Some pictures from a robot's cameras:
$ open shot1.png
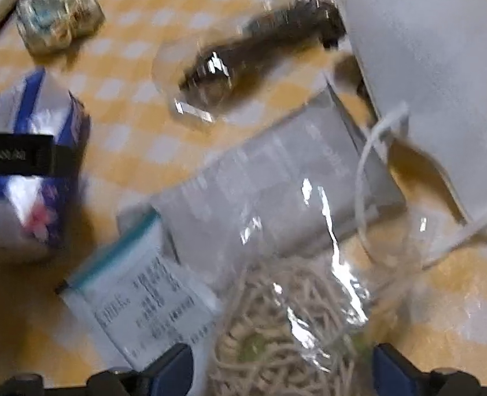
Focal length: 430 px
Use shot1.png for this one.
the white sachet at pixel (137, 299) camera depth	19 cm
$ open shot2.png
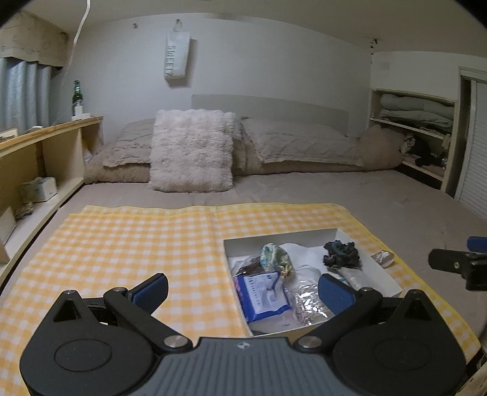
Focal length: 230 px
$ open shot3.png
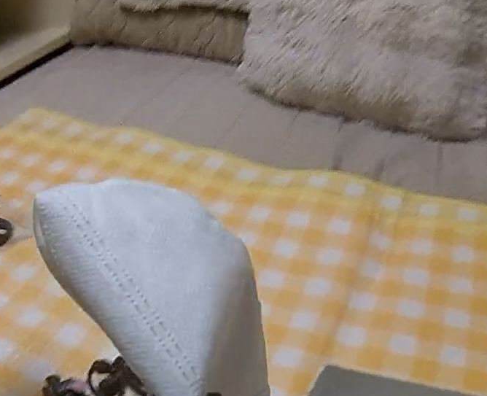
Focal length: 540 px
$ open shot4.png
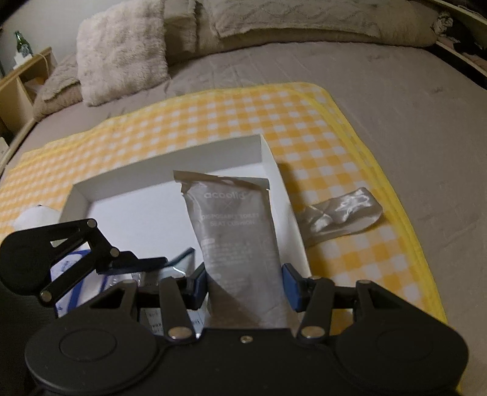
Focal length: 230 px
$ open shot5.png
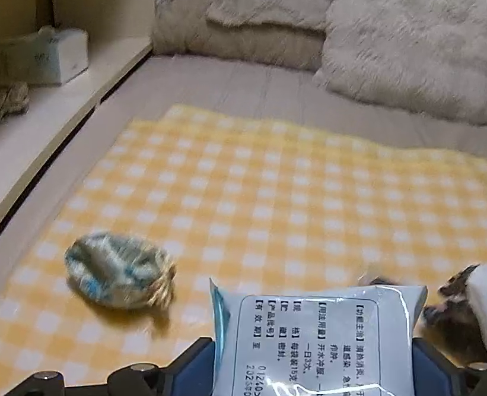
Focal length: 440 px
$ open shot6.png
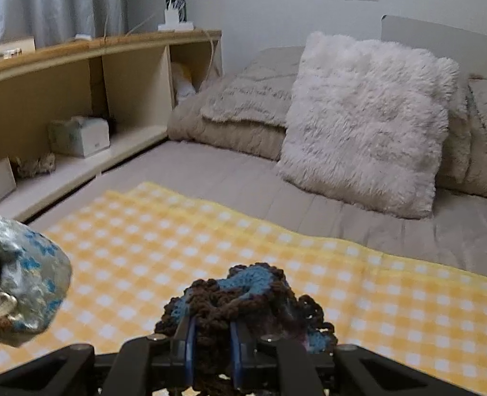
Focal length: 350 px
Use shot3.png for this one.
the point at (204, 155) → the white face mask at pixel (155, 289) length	48 cm
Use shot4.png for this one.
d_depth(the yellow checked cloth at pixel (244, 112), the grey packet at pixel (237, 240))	28 cm
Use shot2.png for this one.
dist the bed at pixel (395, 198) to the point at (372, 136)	72 cm
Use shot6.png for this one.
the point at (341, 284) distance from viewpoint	47 cm
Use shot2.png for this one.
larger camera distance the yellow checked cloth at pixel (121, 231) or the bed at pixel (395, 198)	the bed
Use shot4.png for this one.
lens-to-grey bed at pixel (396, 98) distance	41 cm
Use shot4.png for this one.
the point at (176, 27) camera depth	57 cm
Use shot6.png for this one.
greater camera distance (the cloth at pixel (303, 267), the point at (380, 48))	the point at (380, 48)
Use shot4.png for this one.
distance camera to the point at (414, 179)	28 cm
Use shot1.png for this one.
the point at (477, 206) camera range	18 cm
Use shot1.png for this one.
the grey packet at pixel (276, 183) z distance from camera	21 cm
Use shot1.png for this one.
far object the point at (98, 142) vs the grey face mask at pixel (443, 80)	the point at (98, 142)
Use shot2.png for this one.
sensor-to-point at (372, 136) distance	138 cm
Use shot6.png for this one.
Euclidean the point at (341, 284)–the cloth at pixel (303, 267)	7 cm
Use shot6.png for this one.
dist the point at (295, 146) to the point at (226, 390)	67 cm
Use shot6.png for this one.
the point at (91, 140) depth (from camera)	80 cm
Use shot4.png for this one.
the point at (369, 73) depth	49 cm
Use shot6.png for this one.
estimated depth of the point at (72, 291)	43 cm
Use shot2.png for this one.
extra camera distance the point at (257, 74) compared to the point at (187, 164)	34 cm
